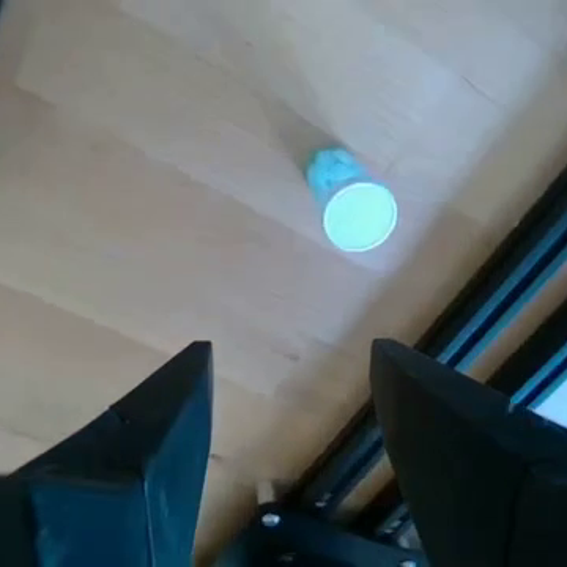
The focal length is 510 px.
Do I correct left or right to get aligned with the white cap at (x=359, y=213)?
Right, that's it.
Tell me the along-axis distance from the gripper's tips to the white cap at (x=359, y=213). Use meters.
The white cap at (x=359, y=213) is 0.075 meters ahead.
